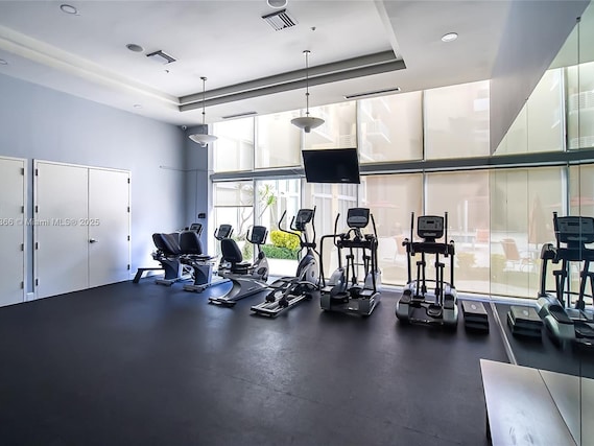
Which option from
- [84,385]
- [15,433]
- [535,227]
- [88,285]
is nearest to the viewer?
[15,433]

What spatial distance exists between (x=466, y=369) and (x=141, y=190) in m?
7.61

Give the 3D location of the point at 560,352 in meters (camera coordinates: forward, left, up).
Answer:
(2.99, -2.39, -1.18)

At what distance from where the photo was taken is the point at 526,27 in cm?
295

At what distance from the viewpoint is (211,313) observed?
17.8 ft

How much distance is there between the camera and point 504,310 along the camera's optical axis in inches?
202

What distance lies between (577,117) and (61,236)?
7.89 metres

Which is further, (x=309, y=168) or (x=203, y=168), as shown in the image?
(x=203, y=168)

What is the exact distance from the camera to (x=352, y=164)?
5.90 metres

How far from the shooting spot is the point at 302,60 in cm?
560

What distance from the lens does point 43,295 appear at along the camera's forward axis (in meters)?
6.27

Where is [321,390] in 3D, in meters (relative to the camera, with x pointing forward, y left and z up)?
(3.06, -0.22, -1.55)

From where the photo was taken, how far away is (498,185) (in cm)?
537

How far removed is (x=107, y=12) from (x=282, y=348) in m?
4.76

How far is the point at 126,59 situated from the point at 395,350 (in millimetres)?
6085

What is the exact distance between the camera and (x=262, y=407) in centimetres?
278

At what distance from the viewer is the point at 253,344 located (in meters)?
4.15

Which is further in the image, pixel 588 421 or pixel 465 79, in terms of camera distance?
pixel 465 79

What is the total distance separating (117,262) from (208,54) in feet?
16.5

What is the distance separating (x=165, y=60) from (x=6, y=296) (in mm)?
4895

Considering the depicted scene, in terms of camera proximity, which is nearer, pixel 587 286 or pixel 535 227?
pixel 587 286

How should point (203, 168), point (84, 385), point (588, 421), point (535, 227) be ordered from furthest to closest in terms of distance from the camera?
point (203, 168) > point (535, 227) > point (84, 385) > point (588, 421)

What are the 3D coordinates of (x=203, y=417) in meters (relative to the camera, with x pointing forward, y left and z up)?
(2.66, 0.75, -1.56)
